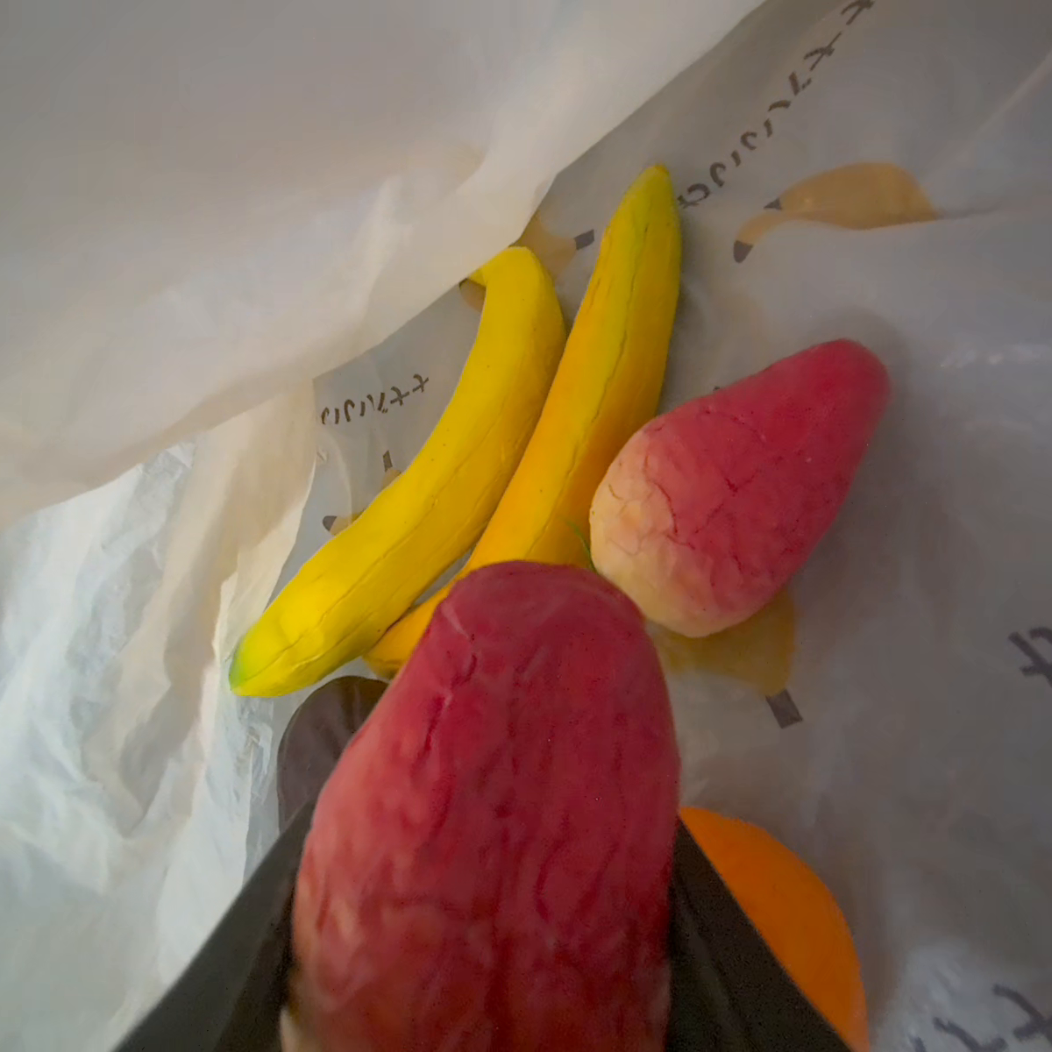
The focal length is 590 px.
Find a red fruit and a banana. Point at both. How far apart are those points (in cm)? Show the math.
Red fruit: at (490, 845), depth ≈ 6.6 cm
Banana: at (355, 586), depth ≈ 18.6 cm
Difference in the image plane ≈ 4.3 cm
Depth difference = 18.6 − 6.6 = 12.0 cm
Distance = √(difference in the image plane² + depth difference²) = √(4.3² + 12.0²) = 12.7 cm
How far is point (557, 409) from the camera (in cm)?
17.0
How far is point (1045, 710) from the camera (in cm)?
11.4
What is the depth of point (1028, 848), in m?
0.111
